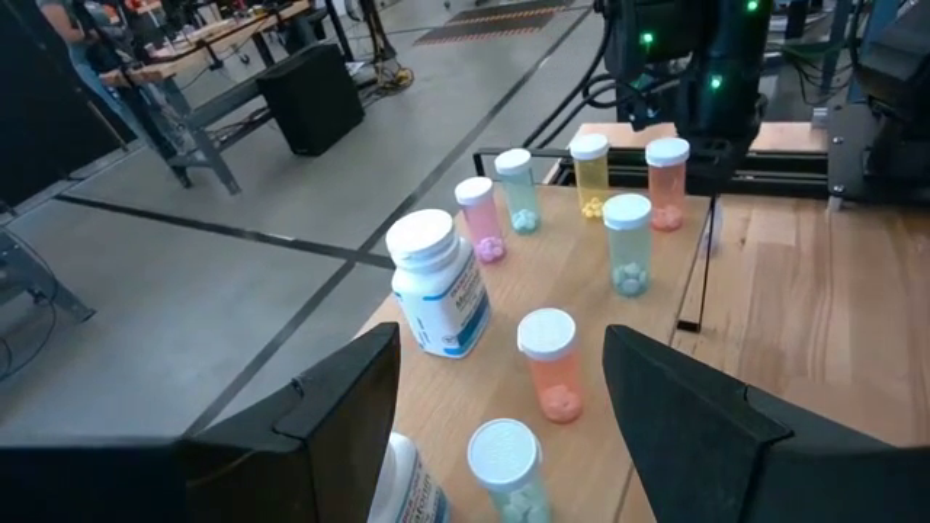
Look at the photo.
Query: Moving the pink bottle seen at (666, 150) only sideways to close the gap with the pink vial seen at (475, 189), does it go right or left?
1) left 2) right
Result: 1) left
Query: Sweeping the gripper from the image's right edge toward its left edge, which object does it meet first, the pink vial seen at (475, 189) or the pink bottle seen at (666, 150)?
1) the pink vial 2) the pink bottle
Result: 2) the pink bottle
